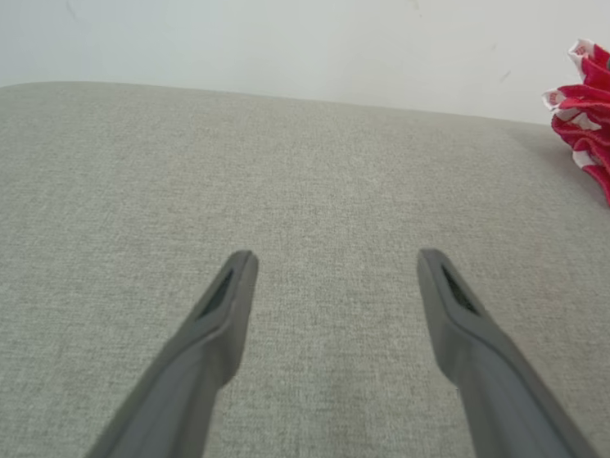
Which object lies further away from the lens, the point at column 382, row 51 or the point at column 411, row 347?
point at column 382, row 51
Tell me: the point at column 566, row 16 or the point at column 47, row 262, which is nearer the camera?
point at column 47, row 262
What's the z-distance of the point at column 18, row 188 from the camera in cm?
25.0
